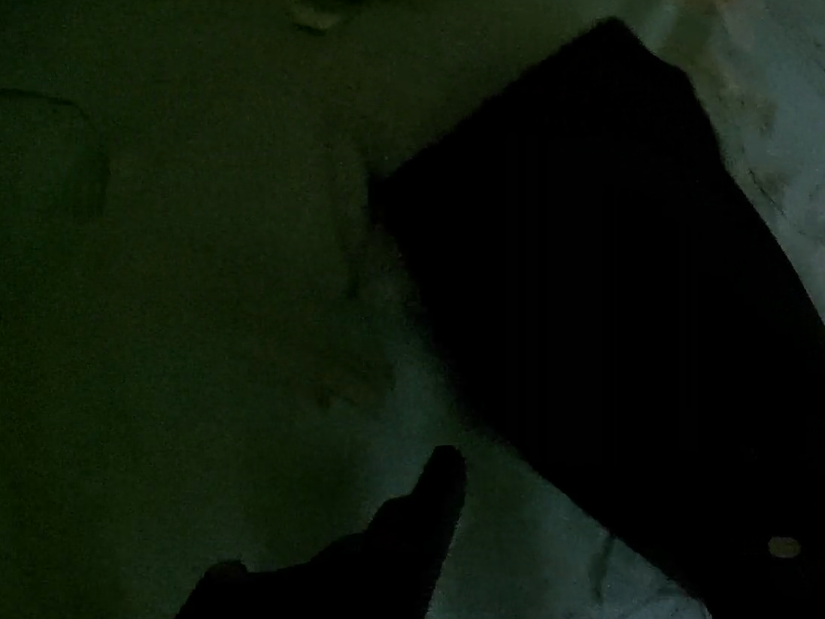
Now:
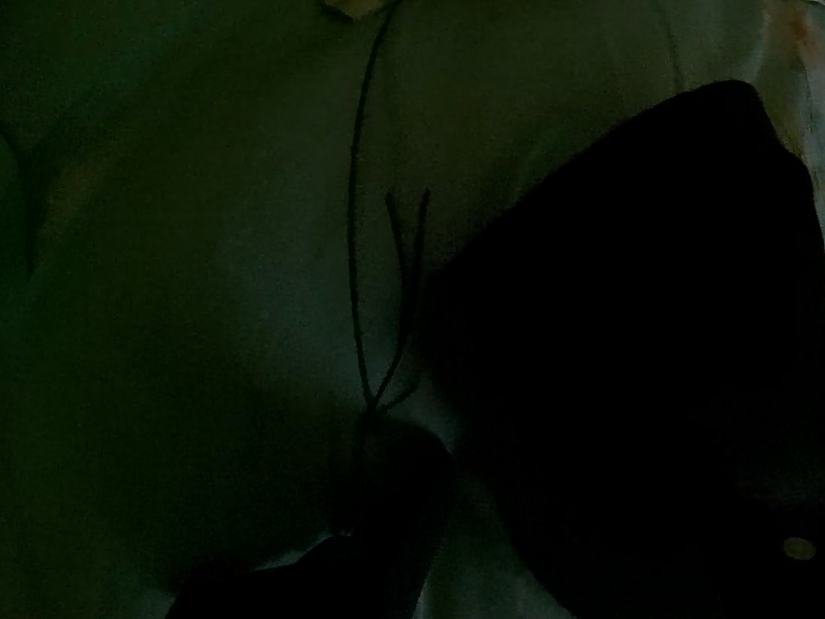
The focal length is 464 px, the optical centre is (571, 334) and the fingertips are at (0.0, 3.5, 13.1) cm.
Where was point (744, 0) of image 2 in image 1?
out of view
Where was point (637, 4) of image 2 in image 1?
out of view
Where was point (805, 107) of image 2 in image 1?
[721, 44]
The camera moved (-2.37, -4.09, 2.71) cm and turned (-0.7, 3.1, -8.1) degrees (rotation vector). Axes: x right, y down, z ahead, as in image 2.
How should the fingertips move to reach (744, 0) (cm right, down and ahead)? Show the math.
In image 1: out of view, so can't triangulate
Estimated depth ~ 19.7 cm
Right of the camera ~ 9.7 cm
Down from the camera ~ -18.8 cm
From the fingertips = (right, down, depth) - fingertips = (9.7, -18.8, 19.7) - (0.0, 3.5, 13.1) = (9.7, -22.3, 6.6) cm
Would closing now pinch that exact spot? no
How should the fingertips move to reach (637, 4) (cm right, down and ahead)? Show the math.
In image 1: out of view, so can't triangulate
Estimated depth ~ 15.8 cm
Right of the camera ~ 2.8 cm
Down from the camera ~ -14.0 cm
From the fingertips = (right, down, depth) - fingertips = (2.8, -14.0, 15.8) - (0.0, 3.5, 13.1) = (2.8, -17.5, 2.7) cm
Would closing now pinch that exact spot? no
